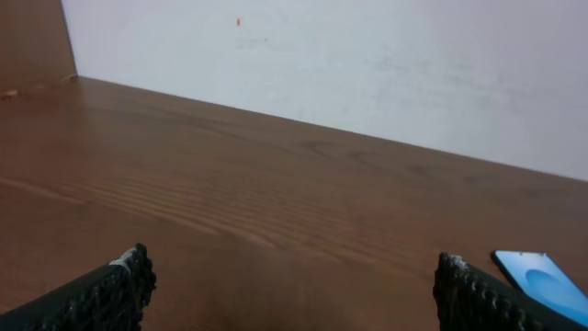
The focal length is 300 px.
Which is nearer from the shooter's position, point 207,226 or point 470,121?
point 207,226

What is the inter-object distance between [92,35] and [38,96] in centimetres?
15.9

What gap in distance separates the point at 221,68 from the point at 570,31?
1.983 feet

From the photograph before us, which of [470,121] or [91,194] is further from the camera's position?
[470,121]

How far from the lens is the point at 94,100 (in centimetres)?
55.5

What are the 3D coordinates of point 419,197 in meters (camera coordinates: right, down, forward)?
(0.186, 0.048, 0.452)

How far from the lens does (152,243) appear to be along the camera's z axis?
0.30 metres

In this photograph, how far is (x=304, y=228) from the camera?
0.35 metres

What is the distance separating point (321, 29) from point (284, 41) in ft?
0.23

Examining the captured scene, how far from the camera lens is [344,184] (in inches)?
17.67

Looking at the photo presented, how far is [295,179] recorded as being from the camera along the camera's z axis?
1.435 ft

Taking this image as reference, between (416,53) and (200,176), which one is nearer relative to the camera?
(200,176)

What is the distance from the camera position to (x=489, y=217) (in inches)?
17.18

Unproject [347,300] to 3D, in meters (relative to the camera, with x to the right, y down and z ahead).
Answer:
(0.048, 0.127, 0.281)

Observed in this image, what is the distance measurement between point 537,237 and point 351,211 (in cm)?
26.7

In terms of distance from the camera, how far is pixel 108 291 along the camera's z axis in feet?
0.25

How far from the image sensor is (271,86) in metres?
0.60
